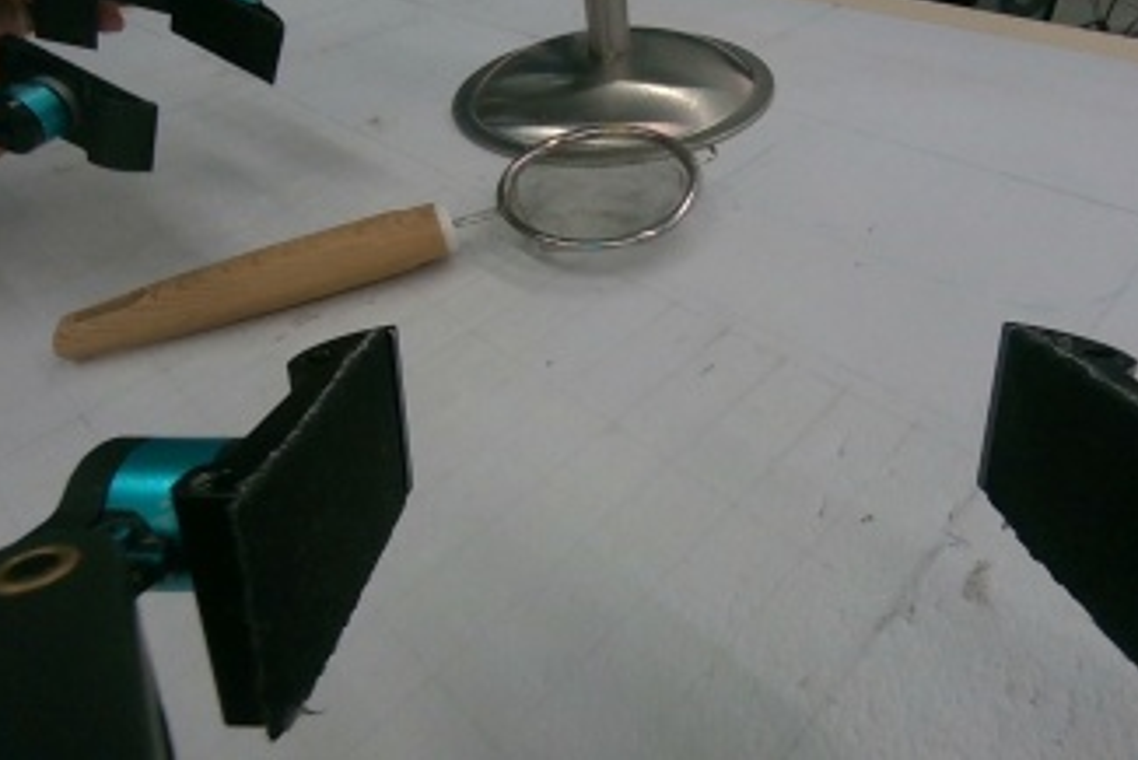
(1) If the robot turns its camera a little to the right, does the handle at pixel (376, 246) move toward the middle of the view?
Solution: no
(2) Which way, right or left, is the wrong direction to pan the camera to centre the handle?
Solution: right
